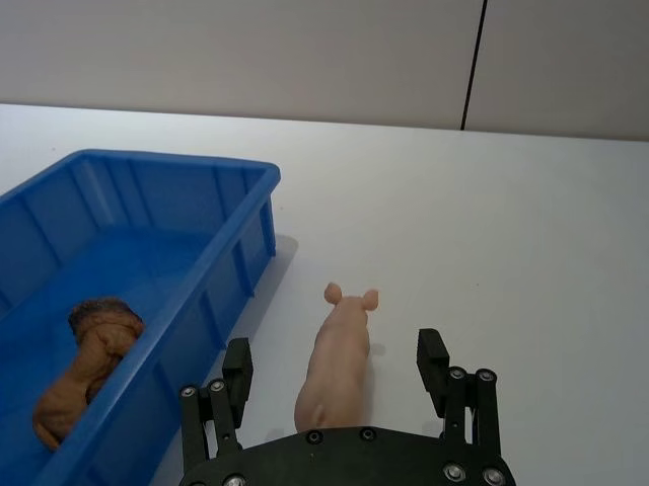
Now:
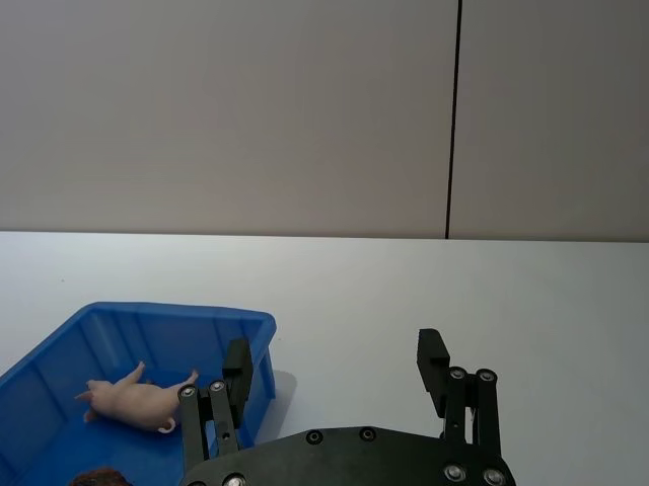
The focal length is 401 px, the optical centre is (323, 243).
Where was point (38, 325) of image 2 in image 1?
hidden
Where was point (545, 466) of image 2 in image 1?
[548, 325]
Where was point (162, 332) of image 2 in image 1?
[159, 184]
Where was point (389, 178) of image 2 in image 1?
[408, 56]
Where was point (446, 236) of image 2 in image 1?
[462, 127]
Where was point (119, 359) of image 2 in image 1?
[113, 215]
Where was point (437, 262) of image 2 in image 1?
[450, 150]
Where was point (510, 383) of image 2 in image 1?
[519, 256]
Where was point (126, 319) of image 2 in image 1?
[120, 168]
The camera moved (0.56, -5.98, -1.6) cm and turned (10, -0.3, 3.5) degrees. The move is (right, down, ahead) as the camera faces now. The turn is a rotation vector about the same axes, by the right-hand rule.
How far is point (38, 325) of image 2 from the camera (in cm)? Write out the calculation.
Match in image 1: hidden, so can't triangulate
Depth ≈ 45.5 cm
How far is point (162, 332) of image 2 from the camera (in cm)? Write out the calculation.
Match in image 1: (159, 184)
Lens distortion: small
Without the rotation = (159, 184) rotated by (-10, 0.3, -3.5) degrees = (162, 264)
Disparity in y = 264 − 332 = -68 px
Pixels from centre = 264 − 243 = 21 px
Depth = (focal length × move down − pixels from centre × move ahead) ÷ disparity = (401 × (-5.98) − 21 × (-1.6)) ÷ (-68) = (-2397.98 − (-33.6)) ÷ (-68) = -2364.38 ÷ (-68) = 34.8 cm
